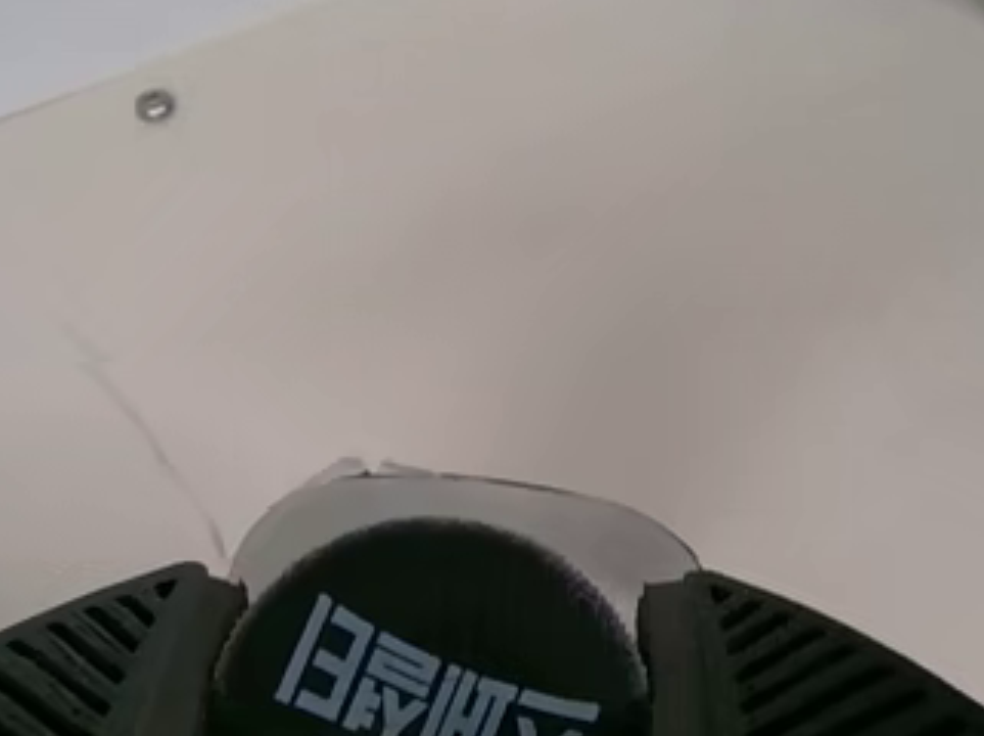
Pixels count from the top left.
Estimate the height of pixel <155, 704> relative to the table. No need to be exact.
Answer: 261 mm.
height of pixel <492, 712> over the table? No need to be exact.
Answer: 258 mm.
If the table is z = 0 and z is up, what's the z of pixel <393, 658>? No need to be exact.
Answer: 259 mm.
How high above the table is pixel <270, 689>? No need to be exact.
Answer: 258 mm.
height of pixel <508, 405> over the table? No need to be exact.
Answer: 0 mm.
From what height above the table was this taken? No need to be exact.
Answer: 361 mm.
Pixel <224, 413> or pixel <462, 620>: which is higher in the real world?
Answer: Pixel <462, 620>.
